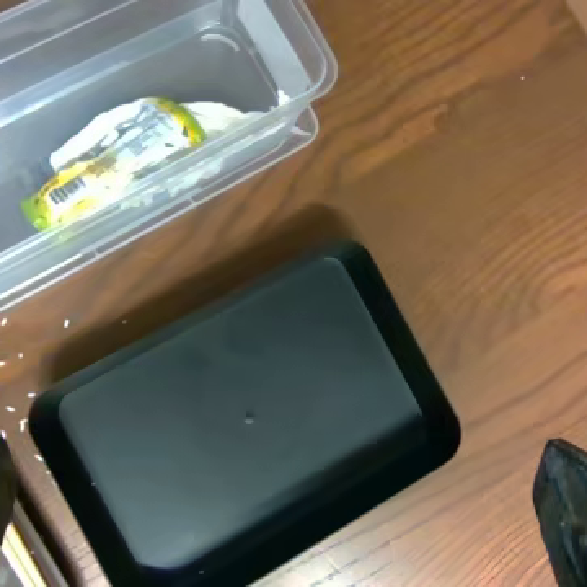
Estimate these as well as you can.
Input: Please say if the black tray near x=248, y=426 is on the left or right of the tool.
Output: Left.
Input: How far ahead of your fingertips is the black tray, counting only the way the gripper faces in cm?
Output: ~25.6 centimeters.
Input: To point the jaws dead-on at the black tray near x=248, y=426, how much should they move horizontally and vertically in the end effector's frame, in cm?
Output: 1.6 centimeters left, 19.3 centimeters down.
